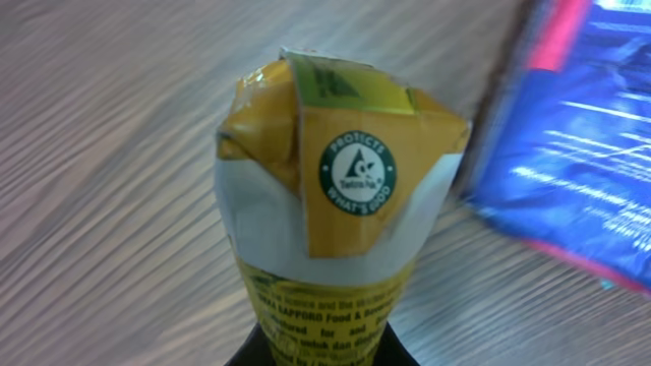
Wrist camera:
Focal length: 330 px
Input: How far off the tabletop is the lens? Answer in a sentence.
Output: The camera is 0.193m above the tabletop.
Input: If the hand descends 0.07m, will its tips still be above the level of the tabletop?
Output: Yes
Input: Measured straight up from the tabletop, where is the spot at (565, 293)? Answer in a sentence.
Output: Measured up from the tabletop, the spot at (565, 293) is at 0.000m.
